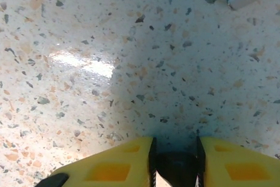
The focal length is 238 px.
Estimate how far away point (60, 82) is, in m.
0.085
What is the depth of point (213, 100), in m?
0.085
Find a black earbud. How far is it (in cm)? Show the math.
Location: (177, 172)
Edges: (162, 177), (196, 177)
Size in pixels = 196 - 162 = 34 px
Actual size ≈ 1.3 cm
Distance = focal length · actual size / size in pixels = 238 · 1.3 / 34 = 9.1 cm
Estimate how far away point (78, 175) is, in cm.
6.2
